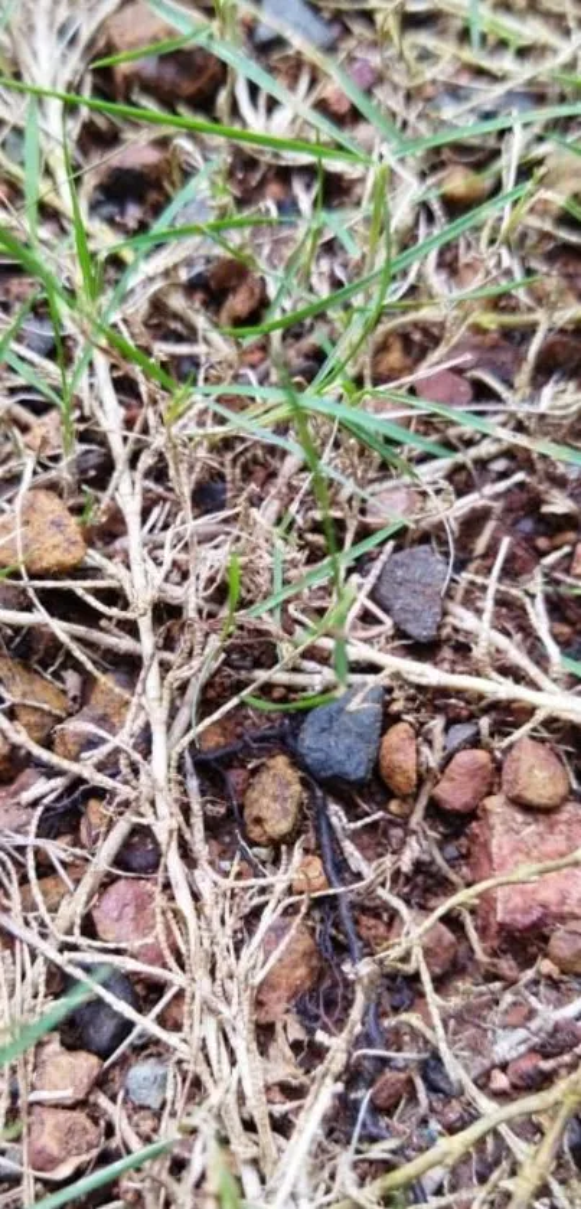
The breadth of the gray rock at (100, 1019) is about 13 millimeters.
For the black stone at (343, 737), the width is 14 millimeters.
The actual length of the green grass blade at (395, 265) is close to 59 millimeters.
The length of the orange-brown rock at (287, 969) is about 18 millimeters.
